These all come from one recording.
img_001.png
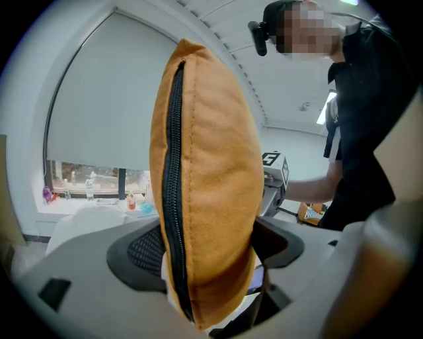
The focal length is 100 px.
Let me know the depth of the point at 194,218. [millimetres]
~62 mm
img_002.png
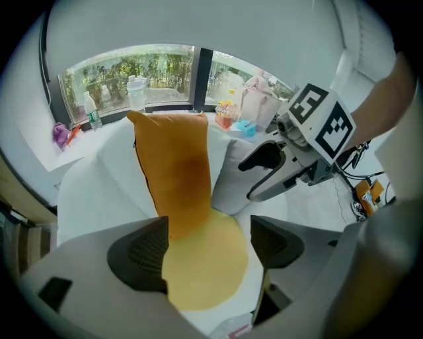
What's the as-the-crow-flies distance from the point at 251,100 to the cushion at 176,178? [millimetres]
~696 mm
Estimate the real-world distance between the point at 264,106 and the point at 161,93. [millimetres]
~729 mm
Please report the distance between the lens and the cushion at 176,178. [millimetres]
~228 mm
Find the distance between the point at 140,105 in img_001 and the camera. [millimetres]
~805 mm
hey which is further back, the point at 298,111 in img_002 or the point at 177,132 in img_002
the point at 177,132 in img_002
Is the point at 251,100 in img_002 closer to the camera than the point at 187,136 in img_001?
no
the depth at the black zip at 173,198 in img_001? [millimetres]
~61 mm
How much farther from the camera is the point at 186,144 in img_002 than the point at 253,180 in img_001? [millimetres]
134 mm
